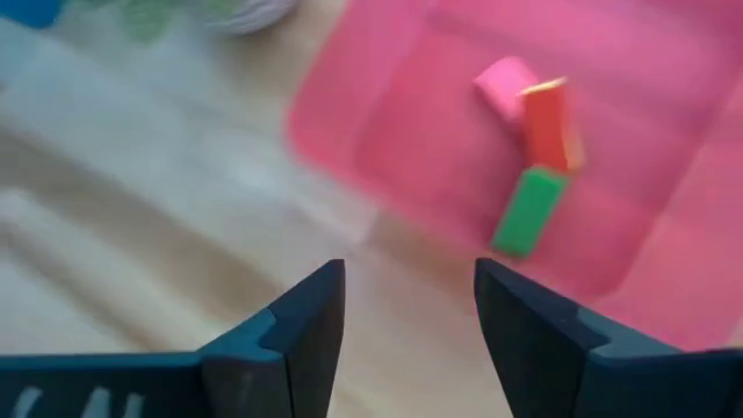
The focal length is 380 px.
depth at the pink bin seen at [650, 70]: 203 millimeters
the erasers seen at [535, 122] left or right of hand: right
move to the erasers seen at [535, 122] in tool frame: 67 millimeters to the right / 31 millimeters up / 95 millimeters forward
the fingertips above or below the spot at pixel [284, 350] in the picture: above
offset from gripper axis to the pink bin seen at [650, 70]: 137 millimeters to the right / 56 millimeters up
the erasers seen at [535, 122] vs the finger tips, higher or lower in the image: higher
